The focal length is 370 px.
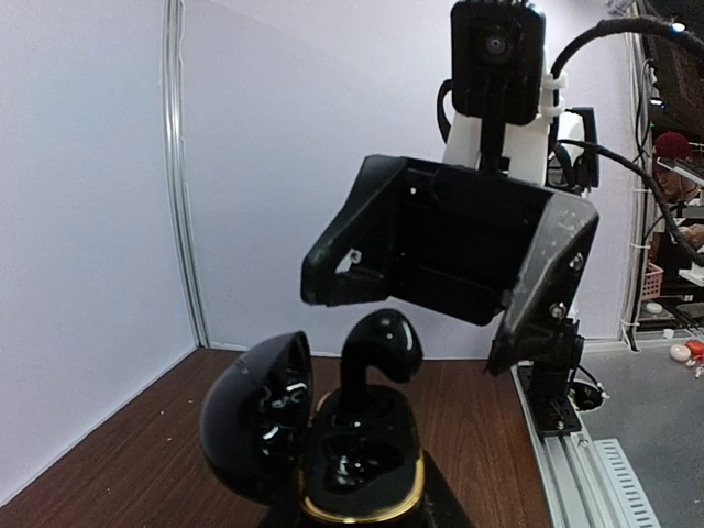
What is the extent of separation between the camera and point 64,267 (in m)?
0.496

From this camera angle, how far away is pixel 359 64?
660 mm

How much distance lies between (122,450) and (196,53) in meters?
0.846

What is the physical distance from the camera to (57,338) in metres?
0.472

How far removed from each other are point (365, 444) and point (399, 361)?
0.020m

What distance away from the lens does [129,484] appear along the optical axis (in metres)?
0.387

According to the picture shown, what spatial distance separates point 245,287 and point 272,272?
8.2cm

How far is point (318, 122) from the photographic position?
0.707 meters

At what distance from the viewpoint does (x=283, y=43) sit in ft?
2.220

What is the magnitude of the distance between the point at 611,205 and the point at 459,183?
26.28 inches

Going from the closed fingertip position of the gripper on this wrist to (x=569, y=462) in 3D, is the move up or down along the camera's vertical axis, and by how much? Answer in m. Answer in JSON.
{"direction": "down", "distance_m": 0.193}

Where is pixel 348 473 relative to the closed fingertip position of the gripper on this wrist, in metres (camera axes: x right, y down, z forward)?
(-0.004, -0.014, -0.027)

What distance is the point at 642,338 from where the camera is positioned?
665mm

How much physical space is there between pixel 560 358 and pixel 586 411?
11.7 cm

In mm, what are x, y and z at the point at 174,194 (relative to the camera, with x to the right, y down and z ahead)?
(-443, -192, 788)

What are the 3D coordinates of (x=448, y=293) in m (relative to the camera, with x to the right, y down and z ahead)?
(0.039, 0.008, 0.165)

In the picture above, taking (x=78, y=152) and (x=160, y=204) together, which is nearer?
(x=78, y=152)

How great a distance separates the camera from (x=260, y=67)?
69.9cm

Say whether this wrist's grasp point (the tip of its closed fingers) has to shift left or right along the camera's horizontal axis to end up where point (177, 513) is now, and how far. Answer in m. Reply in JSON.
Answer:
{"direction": "left", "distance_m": 0.227}

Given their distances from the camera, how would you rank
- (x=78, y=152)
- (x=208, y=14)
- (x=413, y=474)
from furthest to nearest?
(x=208, y=14)
(x=78, y=152)
(x=413, y=474)

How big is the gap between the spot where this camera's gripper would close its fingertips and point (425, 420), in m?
0.476

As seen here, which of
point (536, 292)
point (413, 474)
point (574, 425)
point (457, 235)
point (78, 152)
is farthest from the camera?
point (78, 152)

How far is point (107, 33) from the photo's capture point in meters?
0.516

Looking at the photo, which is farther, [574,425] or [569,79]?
[569,79]

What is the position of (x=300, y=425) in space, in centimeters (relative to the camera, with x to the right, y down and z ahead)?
(-1.4, 3.4, 7.8)

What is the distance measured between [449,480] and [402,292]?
347 millimetres

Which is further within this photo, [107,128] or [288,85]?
[288,85]
